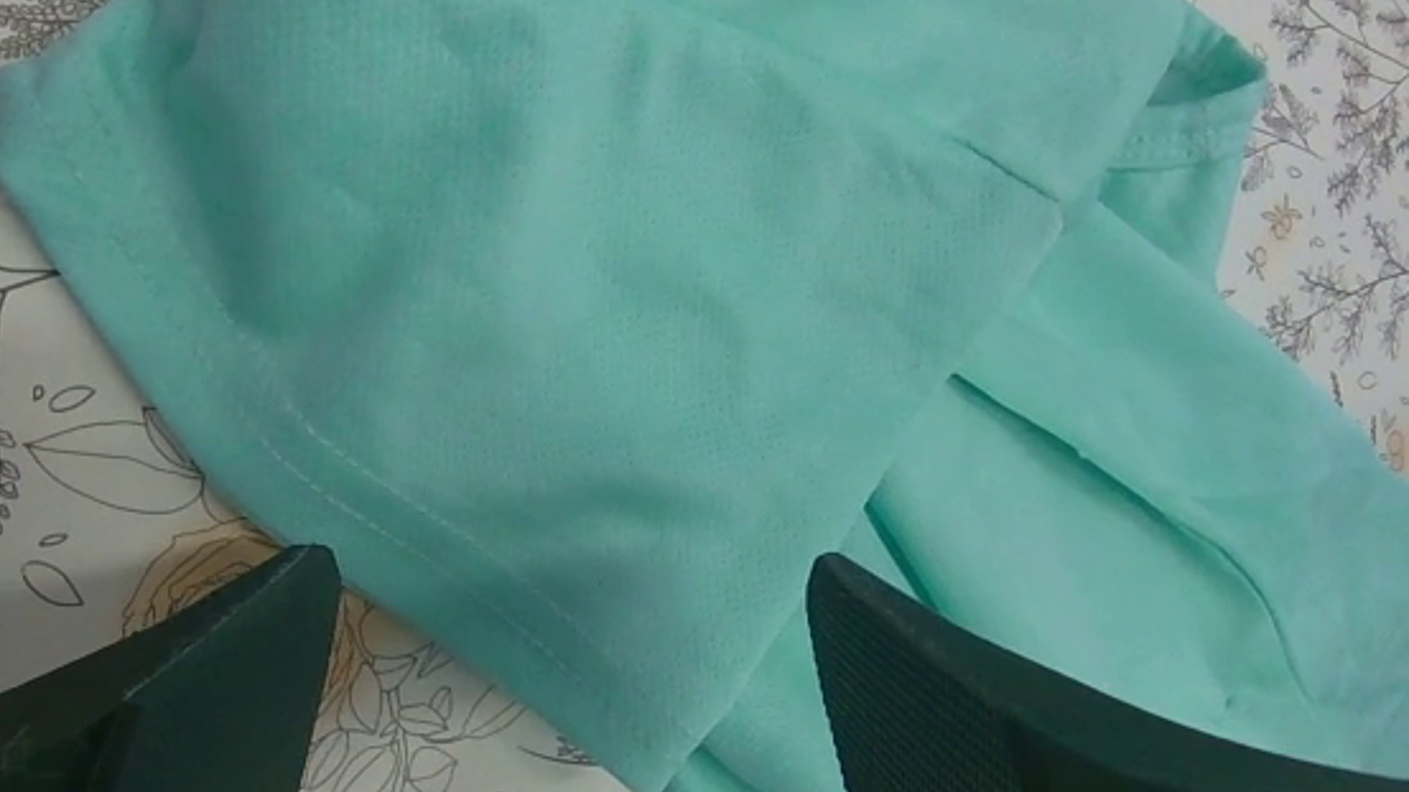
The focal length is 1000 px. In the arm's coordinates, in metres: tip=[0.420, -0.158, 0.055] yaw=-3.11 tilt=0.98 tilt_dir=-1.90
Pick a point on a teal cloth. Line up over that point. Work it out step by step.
Teal cloth: at (569, 215)
Spot straight below the gripper: (510, 561)
Gap right in the image ≈ 0.004 m
Gap up in the image ≈ 0.055 m
Image right, in the arm's axes = (cos(yaw), sin(yaw)) = (cos(-3.11), sin(-3.11)) = (-1.000, -0.032)
Image up, in the arm's axes = (-sin(yaw), cos(yaw)) = (0.032, -1.000)
Move = gap right × image right + gap up × image up = 0.004 × (-1.000, -0.032) + 0.055 × (0.032, -1.000) = (-0.002, -0.055) m
New position = tip + move = (0.420, -0.158) + (-0.002, -0.055) = (0.418, -0.213) m
Length of the move = √((-0.002)² + (-0.055)²) = 0.055 m
Lined up before the move (within 0.02 m)? 0.055 ≥ 0.02, so no
